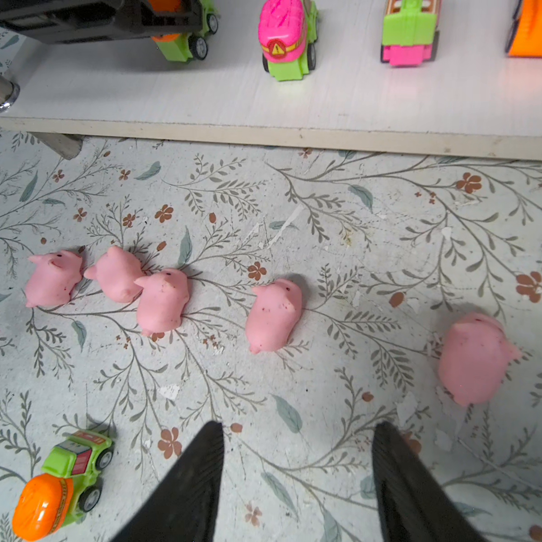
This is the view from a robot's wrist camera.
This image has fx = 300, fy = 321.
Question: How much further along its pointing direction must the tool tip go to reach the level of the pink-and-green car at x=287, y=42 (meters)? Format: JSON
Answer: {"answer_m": 0.135}

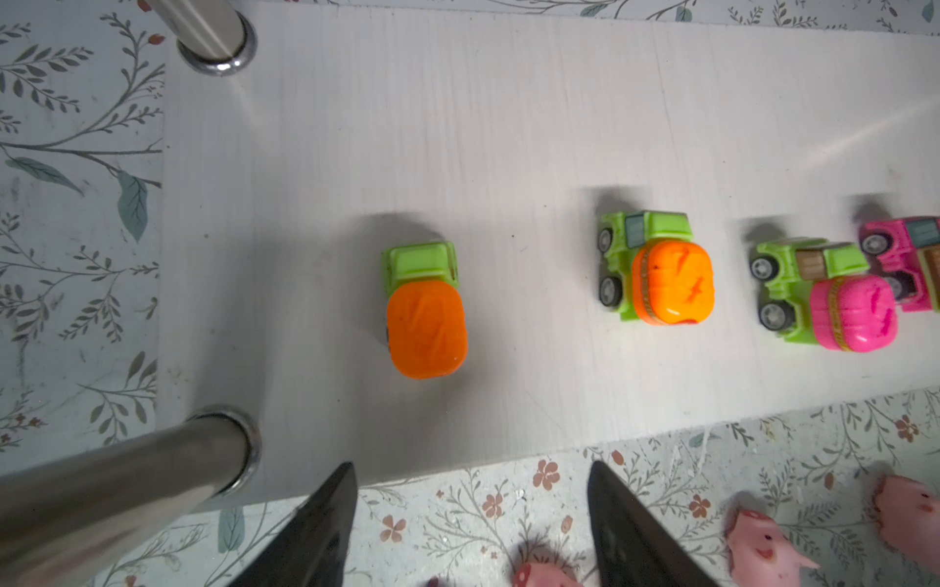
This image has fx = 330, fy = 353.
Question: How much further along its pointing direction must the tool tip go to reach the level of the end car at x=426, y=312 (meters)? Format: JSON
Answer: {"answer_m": 0.037}

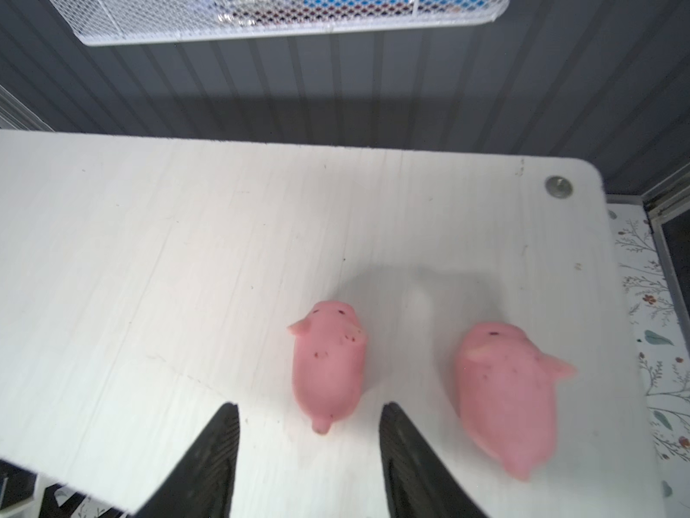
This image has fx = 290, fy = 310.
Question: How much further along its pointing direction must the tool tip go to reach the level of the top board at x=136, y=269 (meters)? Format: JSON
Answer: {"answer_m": 0.093}

